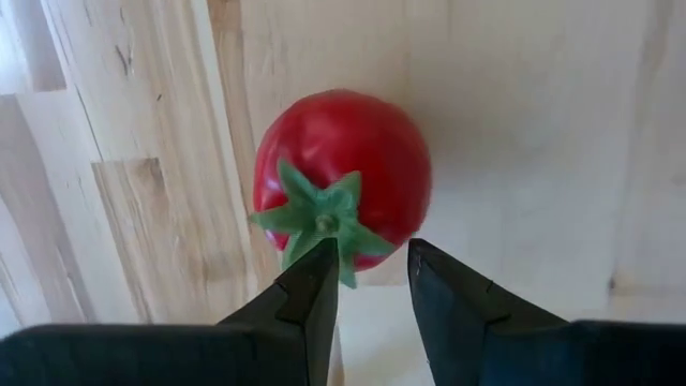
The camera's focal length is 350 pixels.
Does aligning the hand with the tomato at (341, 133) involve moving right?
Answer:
No
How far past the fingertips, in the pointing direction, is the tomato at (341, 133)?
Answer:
The tomato at (341, 133): 17 mm.
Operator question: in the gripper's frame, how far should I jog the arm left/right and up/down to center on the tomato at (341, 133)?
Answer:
It's 11 mm to the left and 36 mm up in the gripper's frame.
